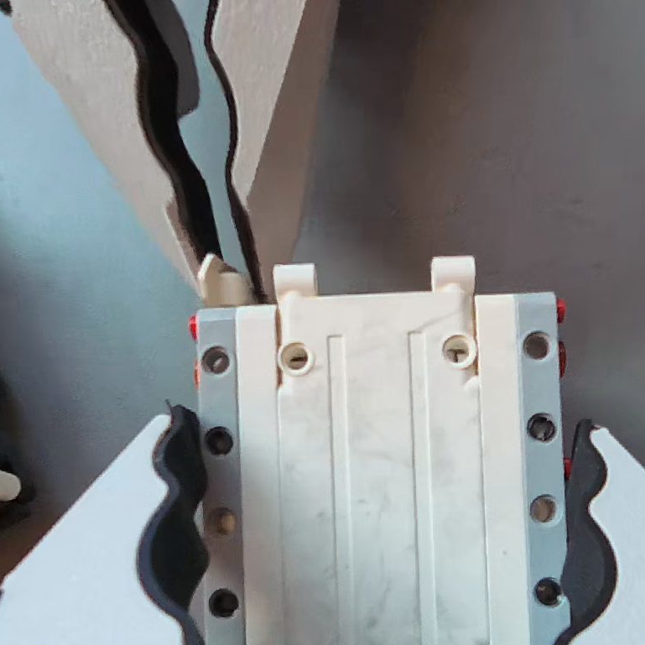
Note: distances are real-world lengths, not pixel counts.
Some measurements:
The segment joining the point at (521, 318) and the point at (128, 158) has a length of 8.7 cm.
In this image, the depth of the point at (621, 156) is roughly 21.9 cm.
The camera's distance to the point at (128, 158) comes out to 15.6 cm.
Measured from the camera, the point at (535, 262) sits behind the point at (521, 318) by 7.2 cm.
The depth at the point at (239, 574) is 12.8 cm.
